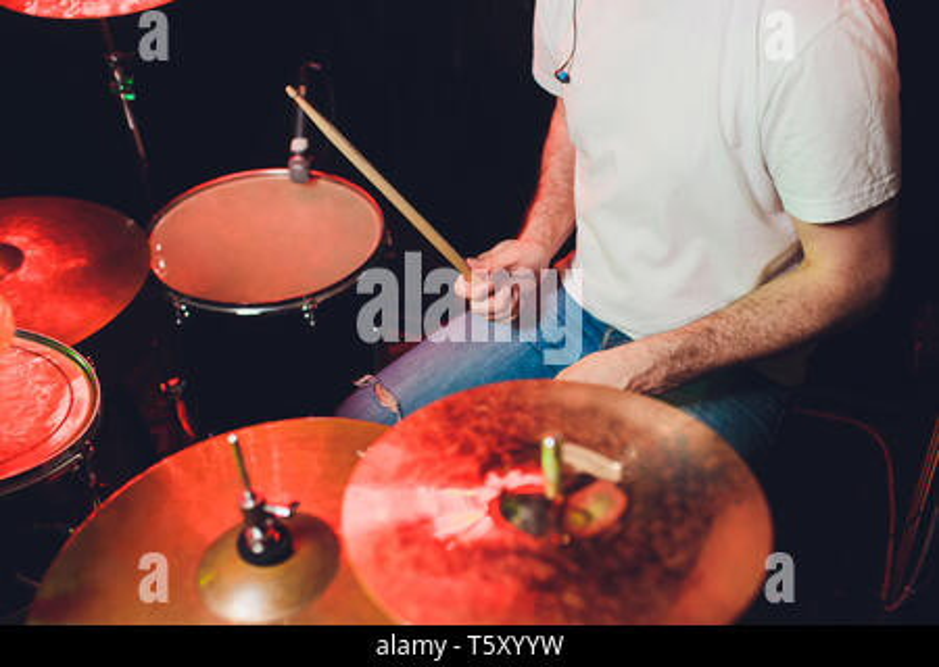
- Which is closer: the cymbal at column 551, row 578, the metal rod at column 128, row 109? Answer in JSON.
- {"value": "cymbal"}
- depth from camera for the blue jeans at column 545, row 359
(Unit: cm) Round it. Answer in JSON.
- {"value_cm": 154}
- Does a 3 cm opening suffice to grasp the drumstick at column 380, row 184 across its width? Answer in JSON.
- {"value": true}
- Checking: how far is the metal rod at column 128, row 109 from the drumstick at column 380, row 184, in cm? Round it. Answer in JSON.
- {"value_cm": 74}
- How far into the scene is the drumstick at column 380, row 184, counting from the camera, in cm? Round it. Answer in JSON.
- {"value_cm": 128}
